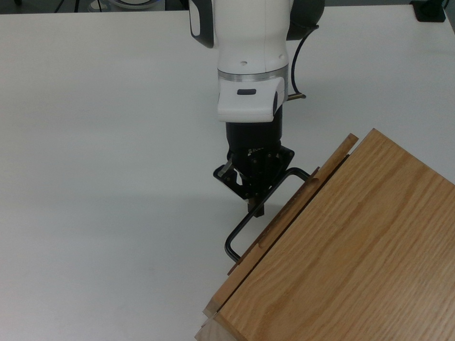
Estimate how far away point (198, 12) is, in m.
0.541
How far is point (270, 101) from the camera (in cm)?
47.6
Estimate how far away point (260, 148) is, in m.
0.553
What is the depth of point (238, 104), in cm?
48.1
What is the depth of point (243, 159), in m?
0.577
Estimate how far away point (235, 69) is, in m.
0.505
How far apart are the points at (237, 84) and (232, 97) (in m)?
0.025
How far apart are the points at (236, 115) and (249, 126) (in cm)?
6.1
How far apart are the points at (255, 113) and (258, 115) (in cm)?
0.4
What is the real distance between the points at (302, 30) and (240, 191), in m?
0.237
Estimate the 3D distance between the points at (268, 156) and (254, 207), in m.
0.088
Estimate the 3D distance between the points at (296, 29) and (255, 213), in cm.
26.4
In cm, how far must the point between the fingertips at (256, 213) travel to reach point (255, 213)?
1.2
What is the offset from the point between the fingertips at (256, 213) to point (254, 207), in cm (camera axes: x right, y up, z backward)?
-0.5, 1.0, 1.6
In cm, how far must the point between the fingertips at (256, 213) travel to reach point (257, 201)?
3.2
